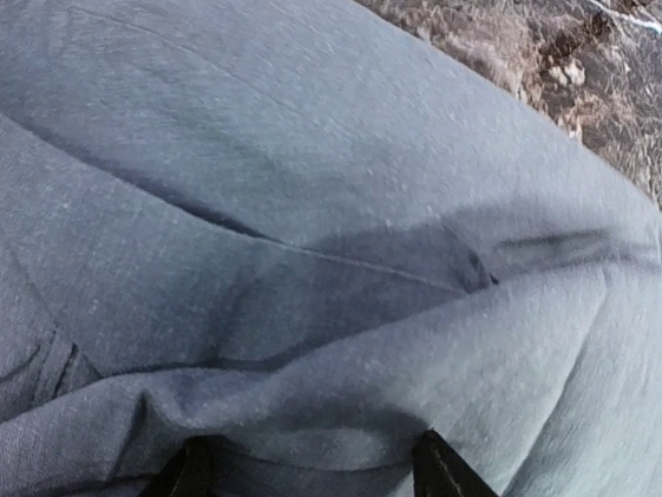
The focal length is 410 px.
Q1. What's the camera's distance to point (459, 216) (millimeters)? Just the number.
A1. 121

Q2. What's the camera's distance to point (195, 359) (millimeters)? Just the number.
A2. 97

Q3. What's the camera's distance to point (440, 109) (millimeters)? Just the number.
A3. 121

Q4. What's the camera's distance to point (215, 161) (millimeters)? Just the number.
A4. 103

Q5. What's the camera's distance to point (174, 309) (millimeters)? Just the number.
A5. 97

